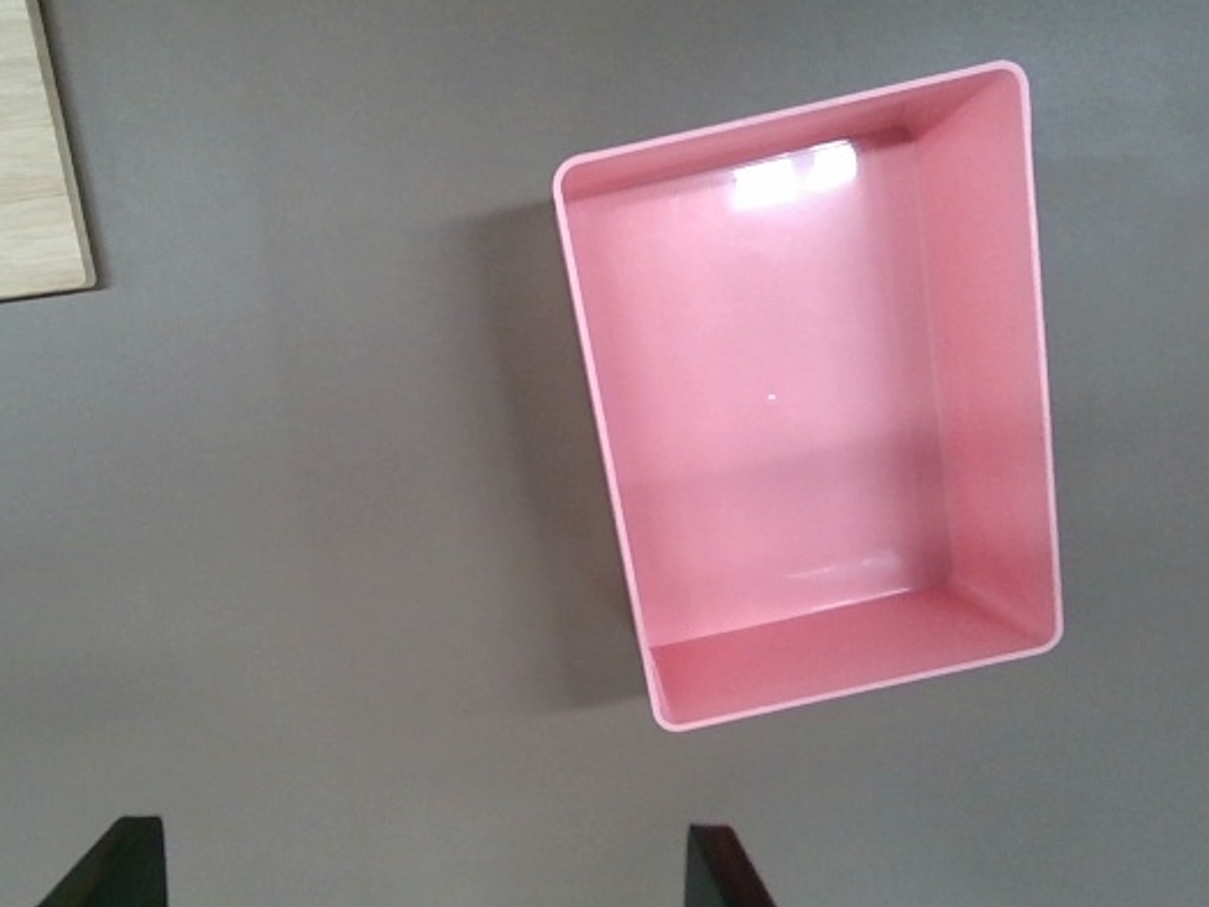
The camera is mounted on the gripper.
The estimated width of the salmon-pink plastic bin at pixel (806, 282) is 10 inches.
